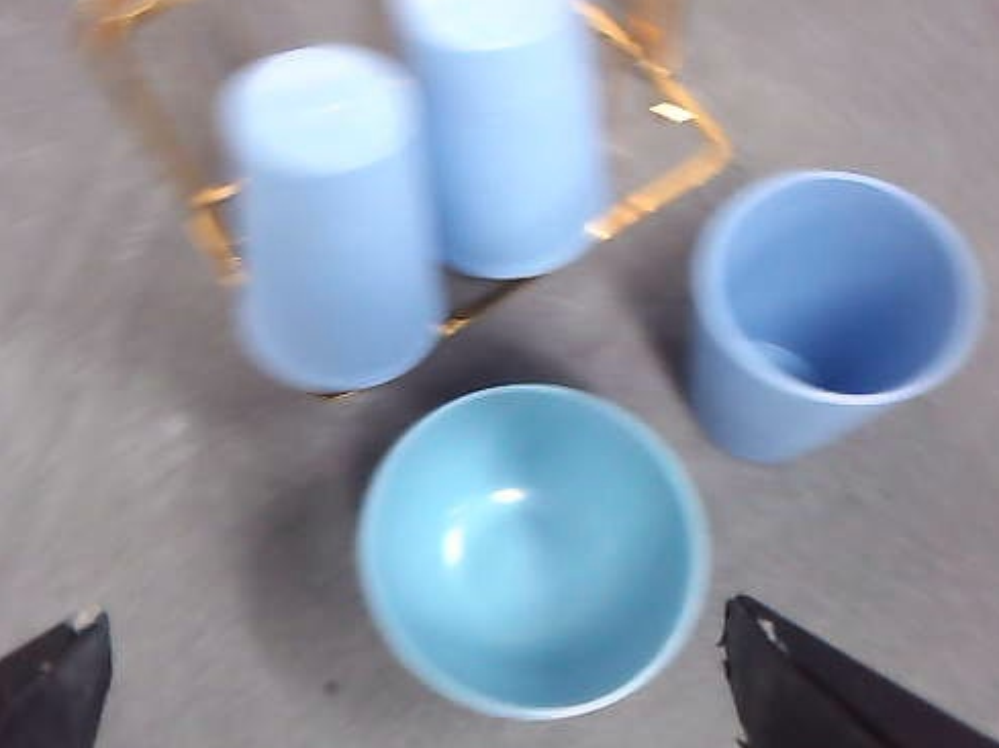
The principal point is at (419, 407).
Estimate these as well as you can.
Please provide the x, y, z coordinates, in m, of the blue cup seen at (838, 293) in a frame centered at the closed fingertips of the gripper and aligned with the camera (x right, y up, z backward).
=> [0.158, 0.073, -0.231]
